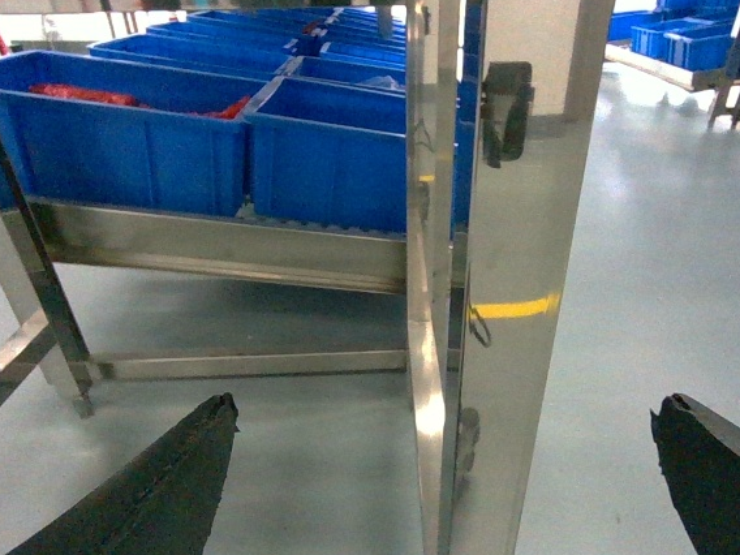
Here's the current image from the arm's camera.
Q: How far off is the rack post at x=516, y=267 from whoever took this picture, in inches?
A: 7.6 in.
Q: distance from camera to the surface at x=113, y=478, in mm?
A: 79 mm.
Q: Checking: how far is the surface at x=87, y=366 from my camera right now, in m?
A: 0.914 m.
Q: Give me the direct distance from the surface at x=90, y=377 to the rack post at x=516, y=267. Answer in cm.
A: 90.3 cm.
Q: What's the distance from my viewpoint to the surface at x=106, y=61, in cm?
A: 107.9 cm.
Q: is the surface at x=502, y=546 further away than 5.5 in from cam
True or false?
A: True.
